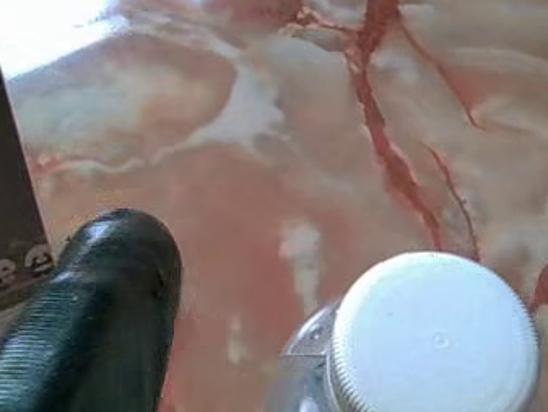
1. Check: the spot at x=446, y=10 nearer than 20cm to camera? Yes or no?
no
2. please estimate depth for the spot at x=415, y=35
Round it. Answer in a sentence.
The camera sees the spot at x=415, y=35 at a depth of 30cm.
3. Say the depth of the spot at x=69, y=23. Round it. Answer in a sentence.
Relative to the camera, the spot at x=69, y=23 sits at a depth of 31cm.
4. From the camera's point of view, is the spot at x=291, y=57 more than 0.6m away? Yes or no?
no
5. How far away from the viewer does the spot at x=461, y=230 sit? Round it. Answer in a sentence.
Looking through the camera, the spot at x=461, y=230 is about 24cm away.
